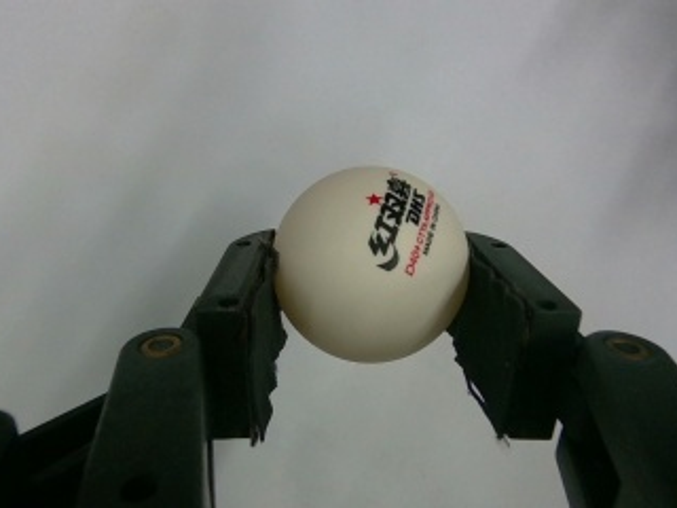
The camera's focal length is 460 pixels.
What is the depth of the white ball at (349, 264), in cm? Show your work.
Real size: about 3.7 cm
Edge pixels: (280, 264), (466, 264)
Size in the image = 466 - 280 = 186 px
Distance = focal length * real size / size in the image = 460 * 3.7 / 186 = 9.2 cm
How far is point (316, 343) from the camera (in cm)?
9.5
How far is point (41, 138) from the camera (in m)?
0.20
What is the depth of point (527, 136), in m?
0.21
